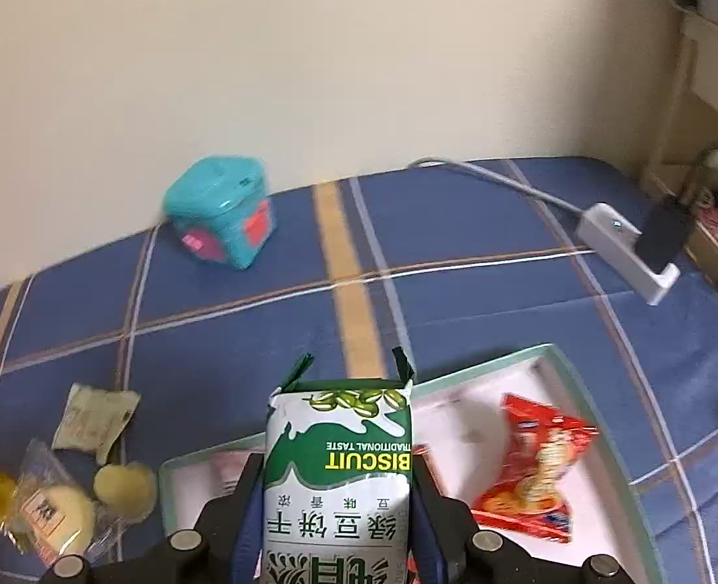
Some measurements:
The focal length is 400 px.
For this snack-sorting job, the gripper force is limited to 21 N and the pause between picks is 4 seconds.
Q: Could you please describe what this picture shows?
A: A gripper holds a green-and-white biscuit packet over a shallow box of snacks on a blue striped cloth, with more small packets, a teal container and a white power strip nearby.
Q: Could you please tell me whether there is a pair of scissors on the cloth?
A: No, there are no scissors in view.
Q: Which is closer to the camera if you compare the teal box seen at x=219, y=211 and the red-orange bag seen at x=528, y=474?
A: The red-orange bag.
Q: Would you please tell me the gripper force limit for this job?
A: 21 N
